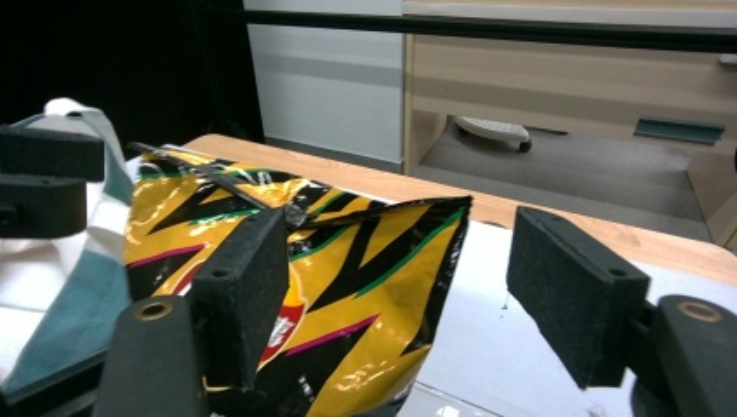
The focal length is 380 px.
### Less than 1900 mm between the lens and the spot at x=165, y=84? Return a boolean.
True

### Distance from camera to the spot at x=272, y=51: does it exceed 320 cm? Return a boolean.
False

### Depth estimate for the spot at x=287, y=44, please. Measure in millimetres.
Approx. 1601 mm.

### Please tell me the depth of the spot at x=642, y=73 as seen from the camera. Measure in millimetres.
Approx. 1143 mm.

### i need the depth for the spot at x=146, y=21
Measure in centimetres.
Approx. 132.8 cm.

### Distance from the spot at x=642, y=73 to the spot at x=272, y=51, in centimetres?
Approx. 138.5 cm.

